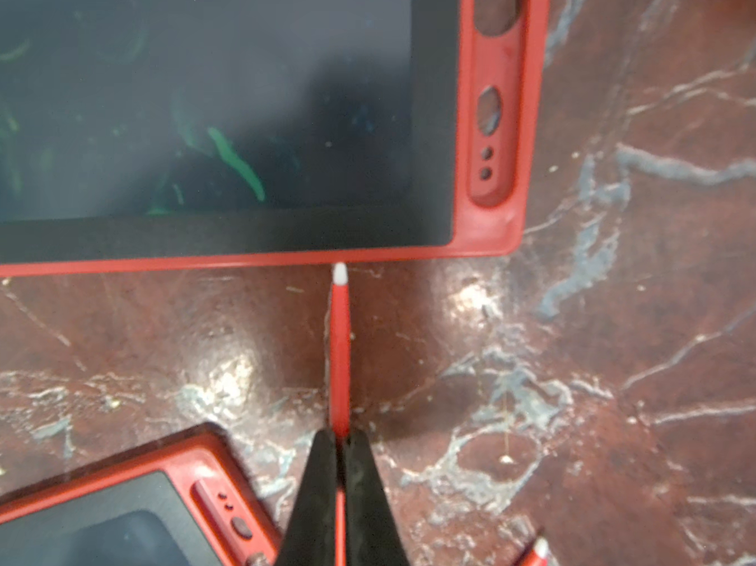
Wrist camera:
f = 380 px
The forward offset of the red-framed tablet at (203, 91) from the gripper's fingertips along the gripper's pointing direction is 17 mm.
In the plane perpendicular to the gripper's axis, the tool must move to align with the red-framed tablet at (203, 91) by 28 mm to the left and 78 mm up.
